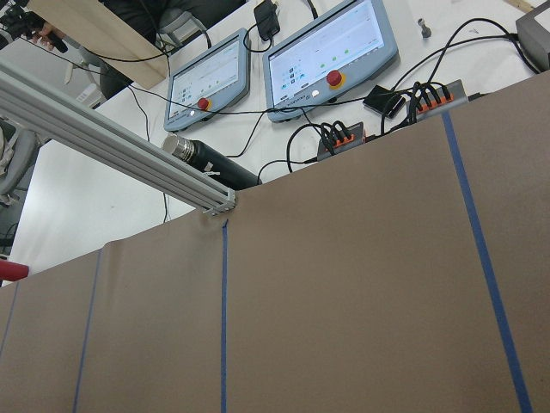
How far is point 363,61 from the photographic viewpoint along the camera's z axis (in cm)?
76.0

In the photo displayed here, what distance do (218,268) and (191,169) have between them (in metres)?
0.179

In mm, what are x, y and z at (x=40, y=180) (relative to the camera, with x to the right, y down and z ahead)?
(-940, -100, 1586)

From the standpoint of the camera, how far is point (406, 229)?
1.704ft

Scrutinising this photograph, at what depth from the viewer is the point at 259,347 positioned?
1.934 ft

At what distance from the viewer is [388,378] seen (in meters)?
0.468

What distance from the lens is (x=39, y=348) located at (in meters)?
0.949

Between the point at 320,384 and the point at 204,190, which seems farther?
the point at 204,190

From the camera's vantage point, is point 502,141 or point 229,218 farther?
point 229,218

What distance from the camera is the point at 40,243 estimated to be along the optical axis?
1379 millimetres

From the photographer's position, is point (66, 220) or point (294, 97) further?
point (66, 220)

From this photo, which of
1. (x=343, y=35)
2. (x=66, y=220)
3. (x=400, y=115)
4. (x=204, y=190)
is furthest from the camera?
(x=66, y=220)

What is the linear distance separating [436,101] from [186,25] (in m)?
1.224

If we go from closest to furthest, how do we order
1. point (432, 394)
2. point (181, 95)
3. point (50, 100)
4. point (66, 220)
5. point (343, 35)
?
point (432, 394) < point (50, 100) < point (343, 35) < point (181, 95) < point (66, 220)

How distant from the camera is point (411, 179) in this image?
0.540m

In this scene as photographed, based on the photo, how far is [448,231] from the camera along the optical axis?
48.8 cm

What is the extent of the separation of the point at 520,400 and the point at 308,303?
0.882ft

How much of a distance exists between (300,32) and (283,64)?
0.084 m

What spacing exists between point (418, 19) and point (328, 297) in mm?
561

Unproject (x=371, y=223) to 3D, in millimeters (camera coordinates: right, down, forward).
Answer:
(133, 25, 552)

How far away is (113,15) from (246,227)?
0.860 meters

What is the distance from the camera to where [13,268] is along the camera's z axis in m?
1.311

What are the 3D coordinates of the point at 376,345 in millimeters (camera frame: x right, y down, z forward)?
(124, 173, 490)
